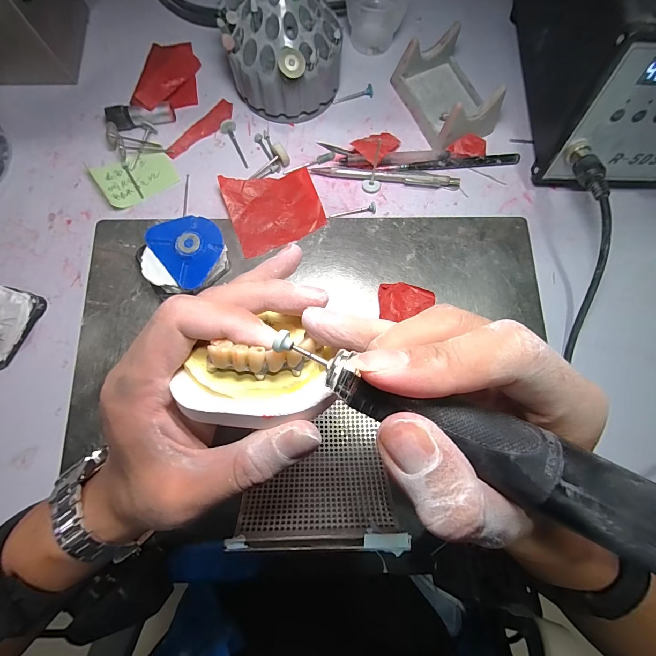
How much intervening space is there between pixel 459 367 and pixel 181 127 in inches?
13.95

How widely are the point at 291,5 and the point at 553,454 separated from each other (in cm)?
34.4

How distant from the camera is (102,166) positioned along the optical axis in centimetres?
29.9

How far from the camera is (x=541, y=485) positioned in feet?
0.301

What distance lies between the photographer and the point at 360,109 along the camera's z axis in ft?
1.044

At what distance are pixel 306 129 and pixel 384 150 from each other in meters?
0.083

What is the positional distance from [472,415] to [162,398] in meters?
0.117

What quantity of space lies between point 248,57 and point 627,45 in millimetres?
276

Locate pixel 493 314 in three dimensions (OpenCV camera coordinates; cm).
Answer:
(14.5, -1.2, 27.7)

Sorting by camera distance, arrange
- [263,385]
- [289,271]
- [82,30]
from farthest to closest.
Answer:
[82,30] → [289,271] → [263,385]

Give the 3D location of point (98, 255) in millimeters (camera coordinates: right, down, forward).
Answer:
(-205, -65, 282)

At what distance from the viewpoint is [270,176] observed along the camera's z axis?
303mm

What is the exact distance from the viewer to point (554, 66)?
279 mm

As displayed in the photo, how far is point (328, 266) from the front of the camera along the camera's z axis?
0.283 meters

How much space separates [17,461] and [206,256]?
214mm

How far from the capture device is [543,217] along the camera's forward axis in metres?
0.298

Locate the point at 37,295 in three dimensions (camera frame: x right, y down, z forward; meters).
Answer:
(-0.247, -0.027, 0.268)

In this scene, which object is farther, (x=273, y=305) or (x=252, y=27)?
(x=252, y=27)

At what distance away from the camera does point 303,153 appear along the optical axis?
0.310 meters

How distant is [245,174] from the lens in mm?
302

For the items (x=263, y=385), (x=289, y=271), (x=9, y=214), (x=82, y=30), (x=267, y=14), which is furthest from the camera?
(x=82, y=30)

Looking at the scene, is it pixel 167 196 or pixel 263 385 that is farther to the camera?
pixel 167 196
